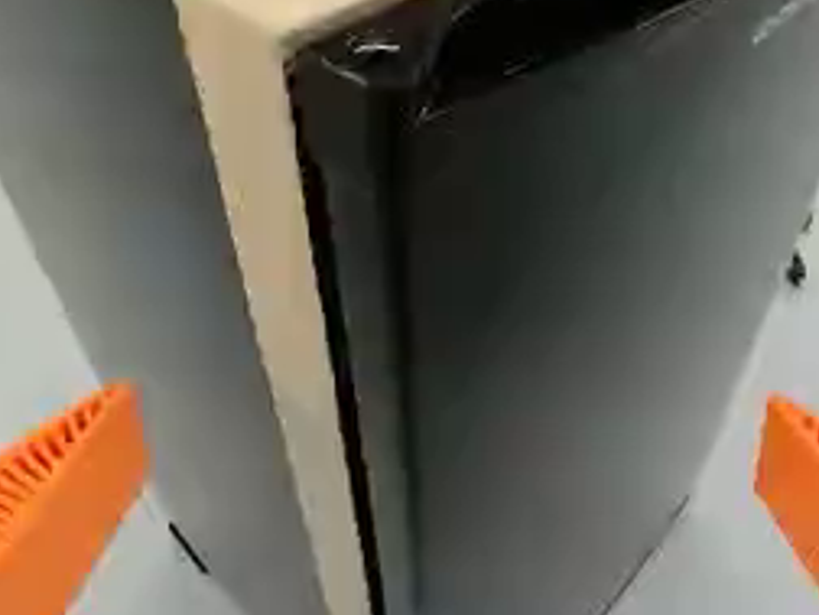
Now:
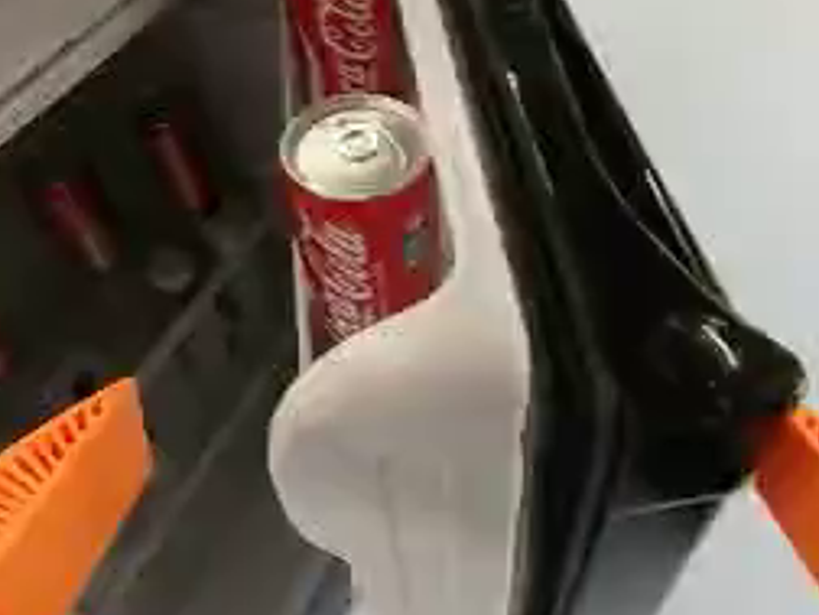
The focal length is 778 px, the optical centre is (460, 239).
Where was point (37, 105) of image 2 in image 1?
hidden
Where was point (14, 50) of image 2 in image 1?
hidden
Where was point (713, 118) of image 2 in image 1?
out of view
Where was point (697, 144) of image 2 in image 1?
out of view
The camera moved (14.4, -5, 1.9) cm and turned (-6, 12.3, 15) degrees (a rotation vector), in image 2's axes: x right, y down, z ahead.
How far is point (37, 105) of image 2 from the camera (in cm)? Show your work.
In image 1: hidden, so can't triangulate
Depth ≈ 43.0 cm
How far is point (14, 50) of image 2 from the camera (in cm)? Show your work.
In image 1: hidden, so can't triangulate
Depth ≈ 39.7 cm
